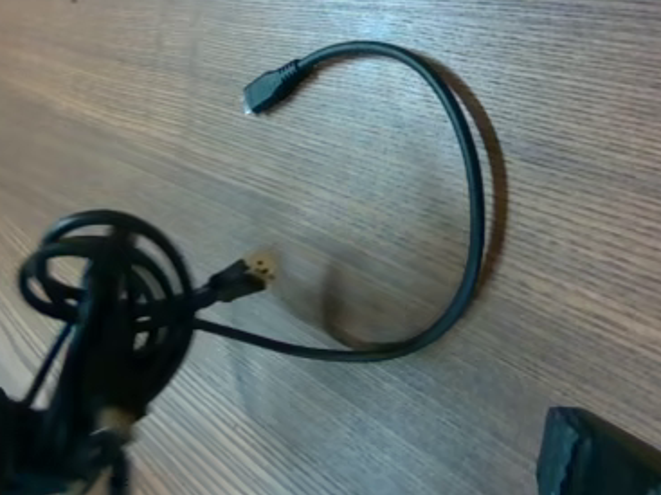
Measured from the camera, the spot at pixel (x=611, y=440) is 8 cm away.
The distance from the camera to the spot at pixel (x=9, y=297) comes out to 54 cm.
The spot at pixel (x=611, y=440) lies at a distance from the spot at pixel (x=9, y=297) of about 57 cm.
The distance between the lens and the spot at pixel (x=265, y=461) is 33 cm.
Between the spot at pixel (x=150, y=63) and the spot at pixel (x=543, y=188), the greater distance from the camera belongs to the spot at pixel (x=150, y=63).
